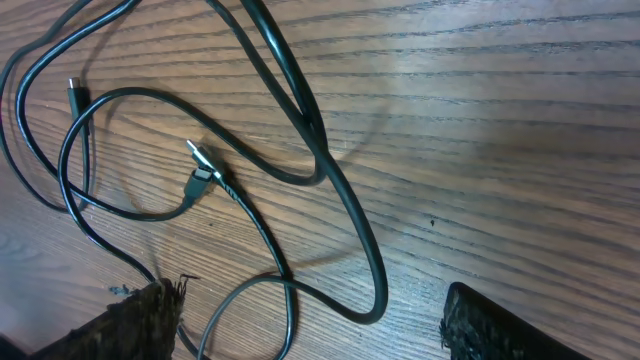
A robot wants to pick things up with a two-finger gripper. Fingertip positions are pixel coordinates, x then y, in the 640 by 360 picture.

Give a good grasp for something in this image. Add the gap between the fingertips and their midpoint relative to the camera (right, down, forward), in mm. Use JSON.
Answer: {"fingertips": [[348, 276], [397, 339]], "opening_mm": 41, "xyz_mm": [29, 67, 167]}

